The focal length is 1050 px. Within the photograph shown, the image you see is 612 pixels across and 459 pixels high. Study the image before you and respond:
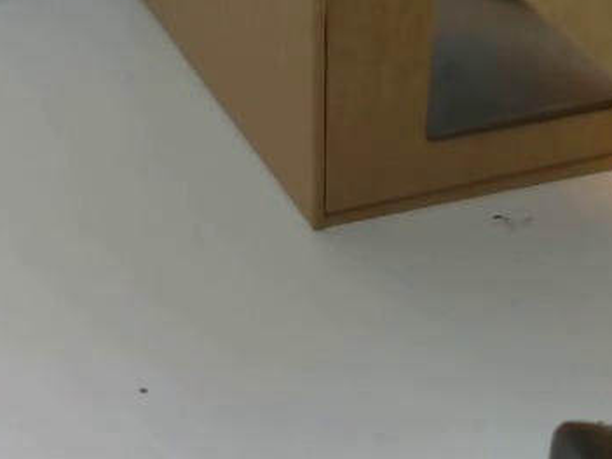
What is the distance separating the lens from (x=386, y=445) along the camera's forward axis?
0.991 feet

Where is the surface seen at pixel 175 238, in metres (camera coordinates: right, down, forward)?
(-0.048, 0.003, 0.389)

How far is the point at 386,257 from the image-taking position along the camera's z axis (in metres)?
0.385

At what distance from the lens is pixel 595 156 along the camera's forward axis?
1.444 ft

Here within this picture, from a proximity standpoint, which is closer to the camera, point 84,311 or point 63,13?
point 84,311

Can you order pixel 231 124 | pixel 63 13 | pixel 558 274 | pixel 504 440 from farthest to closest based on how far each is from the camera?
pixel 63 13
pixel 231 124
pixel 558 274
pixel 504 440

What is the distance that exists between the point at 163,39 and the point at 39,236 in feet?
0.646

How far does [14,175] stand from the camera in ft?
1.401

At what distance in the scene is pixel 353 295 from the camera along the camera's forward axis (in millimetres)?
364

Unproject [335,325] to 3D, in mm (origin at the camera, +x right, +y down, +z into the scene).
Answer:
(10, 32, 349)

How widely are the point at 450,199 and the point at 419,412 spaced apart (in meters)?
0.127

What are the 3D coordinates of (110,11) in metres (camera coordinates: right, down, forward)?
(-0.109, -0.122, 0.590)

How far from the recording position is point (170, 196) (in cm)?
41.6

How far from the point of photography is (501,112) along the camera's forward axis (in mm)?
414

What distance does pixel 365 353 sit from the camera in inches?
13.28

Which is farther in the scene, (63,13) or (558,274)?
(63,13)

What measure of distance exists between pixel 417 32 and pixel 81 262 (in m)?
0.143

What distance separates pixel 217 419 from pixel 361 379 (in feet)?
0.159

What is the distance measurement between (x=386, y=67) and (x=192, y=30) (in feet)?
0.456

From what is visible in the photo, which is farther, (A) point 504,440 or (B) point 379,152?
(B) point 379,152

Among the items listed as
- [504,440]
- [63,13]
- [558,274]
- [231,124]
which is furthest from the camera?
[63,13]

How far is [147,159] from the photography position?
44.2cm

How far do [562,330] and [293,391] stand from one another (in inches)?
3.69
